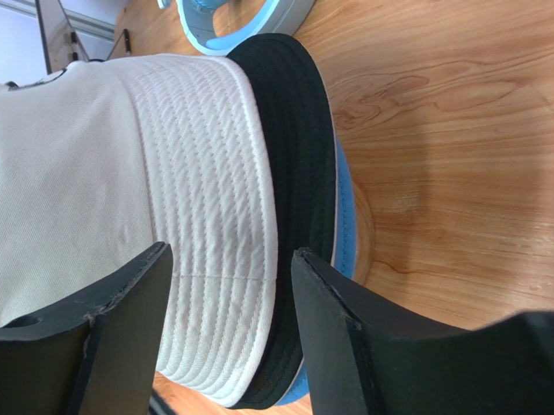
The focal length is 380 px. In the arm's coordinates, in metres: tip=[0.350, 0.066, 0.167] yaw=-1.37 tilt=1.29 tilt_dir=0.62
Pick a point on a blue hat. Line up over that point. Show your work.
Blue hat: pixel (338, 218)
Going straight down, the gripper lands at: (278, 252)
Gap right in the image ~ 0.011 m
Gap up in the image ~ 0.016 m
Image right, in the arm's axes = (cos(yaw), sin(yaw)) = (cos(-1.37), sin(-1.37)) = (0.199, -0.980)
Image up, in the arm's axes = (-sin(yaw), cos(yaw)) = (0.980, 0.199)
Move = gap right * image right + gap up * image up = 0.011 * (0.199, -0.980) + 0.016 * (0.980, 0.199) = (0.018, -0.008) m
Target = tip + move = (0.350, 0.066) + (0.018, -0.008) = (0.368, 0.058) m
Distance to move = sqrt(0.018**2 + (-0.008)**2) = 0.01970 m
Lined up before the move (within 0.02 m)? 0.01970 < 0.02, so yes
